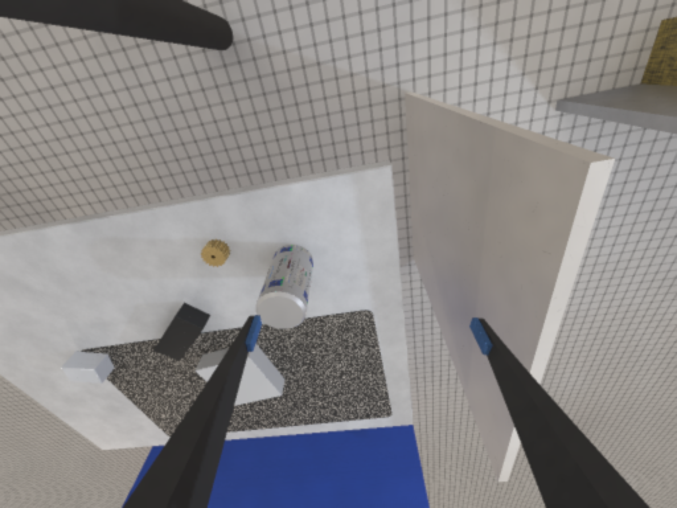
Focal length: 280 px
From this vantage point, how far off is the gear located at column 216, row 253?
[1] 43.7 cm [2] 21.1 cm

[1]

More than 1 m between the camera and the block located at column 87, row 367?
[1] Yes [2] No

[2]

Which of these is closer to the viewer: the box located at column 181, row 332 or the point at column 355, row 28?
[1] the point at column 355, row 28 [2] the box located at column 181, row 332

[2]

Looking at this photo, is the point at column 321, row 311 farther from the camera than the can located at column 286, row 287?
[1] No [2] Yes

[2]

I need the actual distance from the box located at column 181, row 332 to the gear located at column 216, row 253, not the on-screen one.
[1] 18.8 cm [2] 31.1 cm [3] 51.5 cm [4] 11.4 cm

[1]

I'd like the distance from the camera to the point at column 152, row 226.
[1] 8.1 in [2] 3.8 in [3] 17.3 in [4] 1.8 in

[3]

